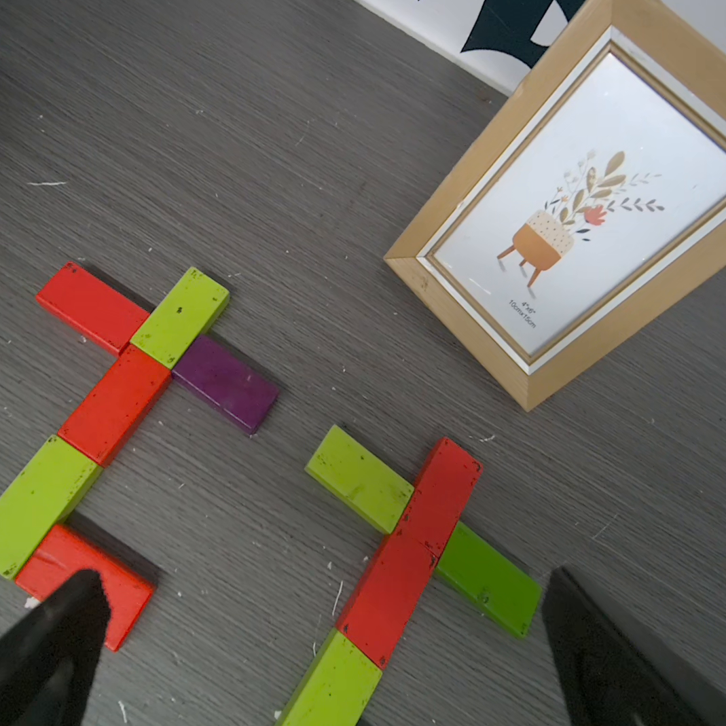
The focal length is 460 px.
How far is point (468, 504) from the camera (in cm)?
28.7
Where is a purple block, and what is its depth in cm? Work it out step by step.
Position in the image: (210, 372)
Opposite edges: (184, 352), (266, 414)
Size in the image = √((266 − 184)² + (414 − 352)²) = 103 px
Actual size ≈ 6.0 cm
Distance from the camera = focal length × actual size / size in the image = 460 × 6.0 / 103 = 26.8 cm
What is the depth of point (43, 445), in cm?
24.0
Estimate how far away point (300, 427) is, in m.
0.284
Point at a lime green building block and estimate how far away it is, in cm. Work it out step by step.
Position in the image: (197, 299)
Opposite edges: (150, 356), (213, 281)
Size in the image = √((213 − 150)² + (356 − 281)²) = 98 px
Actual size ≈ 5.7 cm
Distance from the camera = focal length × actual size / size in the image = 460 × 5.7 / 98 = 26.8 cm
